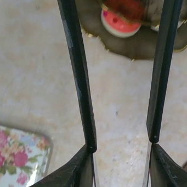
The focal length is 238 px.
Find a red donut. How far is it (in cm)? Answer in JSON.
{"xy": [120, 20], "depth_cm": 37.9}
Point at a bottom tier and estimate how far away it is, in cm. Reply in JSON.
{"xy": [138, 42], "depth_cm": 40.3}
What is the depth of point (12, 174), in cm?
39.2
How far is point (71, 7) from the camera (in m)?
0.091
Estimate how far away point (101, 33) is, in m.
0.386
